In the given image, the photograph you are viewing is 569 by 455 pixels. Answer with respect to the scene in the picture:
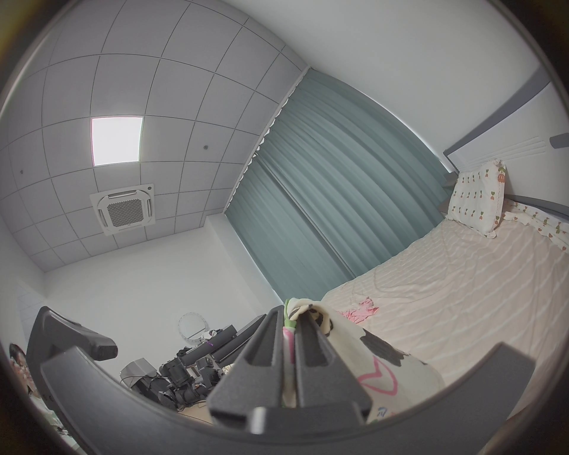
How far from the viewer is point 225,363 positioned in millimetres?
1723

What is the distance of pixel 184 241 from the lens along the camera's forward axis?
2.934m

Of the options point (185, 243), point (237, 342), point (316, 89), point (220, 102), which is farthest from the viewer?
point (185, 243)

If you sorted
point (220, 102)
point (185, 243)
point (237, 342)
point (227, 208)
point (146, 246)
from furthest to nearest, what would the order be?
point (227, 208) → point (185, 243) → point (146, 246) → point (237, 342) → point (220, 102)

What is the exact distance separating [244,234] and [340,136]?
2.511 meters

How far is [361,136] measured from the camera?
4.938 ft

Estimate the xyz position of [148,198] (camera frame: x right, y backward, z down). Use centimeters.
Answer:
(-201.6, -179.0, -43.7)

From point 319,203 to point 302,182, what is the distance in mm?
400

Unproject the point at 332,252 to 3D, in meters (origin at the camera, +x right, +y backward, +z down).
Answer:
(0.672, -2.080, 0.351)

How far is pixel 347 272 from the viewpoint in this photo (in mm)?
1982

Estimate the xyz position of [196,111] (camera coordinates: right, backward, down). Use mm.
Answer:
(-1015, -1367, -1349)

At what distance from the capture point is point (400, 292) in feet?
2.481

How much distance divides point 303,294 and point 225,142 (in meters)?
2.783

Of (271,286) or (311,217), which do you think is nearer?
(311,217)

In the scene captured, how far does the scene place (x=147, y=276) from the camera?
2.110m

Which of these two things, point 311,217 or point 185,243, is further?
point 185,243

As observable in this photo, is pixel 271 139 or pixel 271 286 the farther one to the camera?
pixel 271 286

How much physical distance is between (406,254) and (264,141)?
2.529 m

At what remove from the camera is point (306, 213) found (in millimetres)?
2195

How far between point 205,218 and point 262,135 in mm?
2146

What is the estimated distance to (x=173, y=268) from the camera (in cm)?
249.6

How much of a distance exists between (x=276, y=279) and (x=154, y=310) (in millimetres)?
2288

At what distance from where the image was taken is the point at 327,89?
5.071 feet
